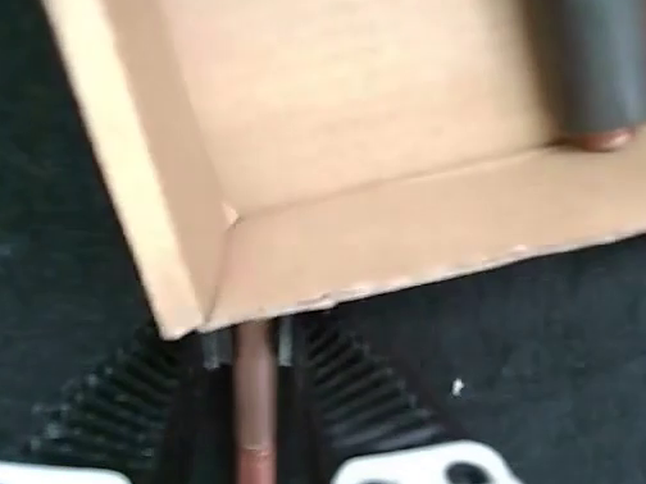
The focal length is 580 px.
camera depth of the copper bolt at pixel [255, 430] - 11.4 cm
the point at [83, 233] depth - 9.8 cm
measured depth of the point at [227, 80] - 9.3 cm
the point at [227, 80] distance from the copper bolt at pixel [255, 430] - 6.6 cm
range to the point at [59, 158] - 9.2 cm
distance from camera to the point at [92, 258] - 10.0 cm
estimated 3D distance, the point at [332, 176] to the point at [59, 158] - 4.5 cm
